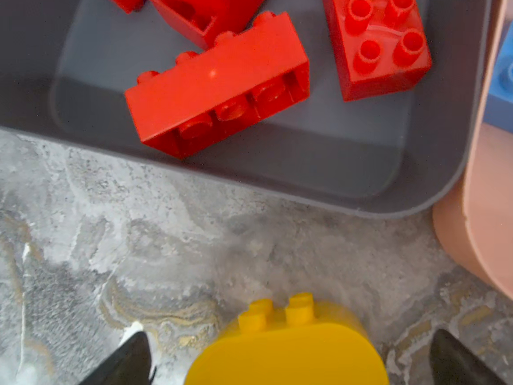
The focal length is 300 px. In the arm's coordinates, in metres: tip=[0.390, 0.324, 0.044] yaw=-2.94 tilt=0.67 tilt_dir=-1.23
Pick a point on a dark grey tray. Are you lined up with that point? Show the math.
Dark grey tray: at (42, 54)
Spot straight below the gripper: (285, 347)
Error right in the picture ≈ -0.116 m
Error up in the picture ≈ 0.111 m
Picture right, in the arm's axes = (cos(yaw), sin(yaw)) = (cos(-2.94), sin(-2.94)) = (-0.980, -0.200)
Picture up, in the arm's axes = (-sin(yaw), cos(yaw)) = (0.200, -0.980)
Move = error right × picture right + error up × picture up = -0.116 × (-0.980, -0.200) + 0.111 × (0.200, -0.980) = (0.136, -0.086) m
Target = tip + move = (0.390, 0.324) + (0.136, -0.086) = (0.526, 0.238) m
Length of the move = √(0.136² + (-0.086)²) = 0.161 m
Lined up (within 0.02 m)? 0.161 ≥ 0.02, so no
